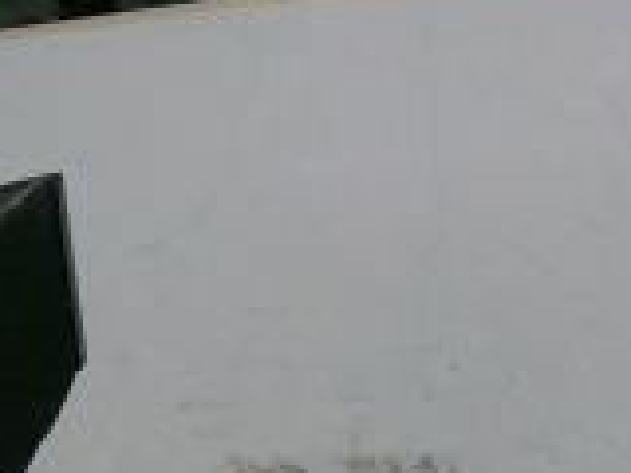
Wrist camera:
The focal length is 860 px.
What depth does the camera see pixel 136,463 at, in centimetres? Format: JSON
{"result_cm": 20.2}
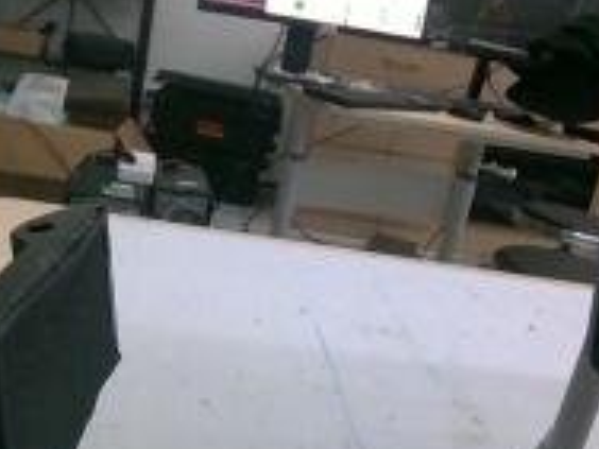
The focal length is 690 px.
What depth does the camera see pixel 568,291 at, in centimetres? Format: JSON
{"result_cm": 53.2}
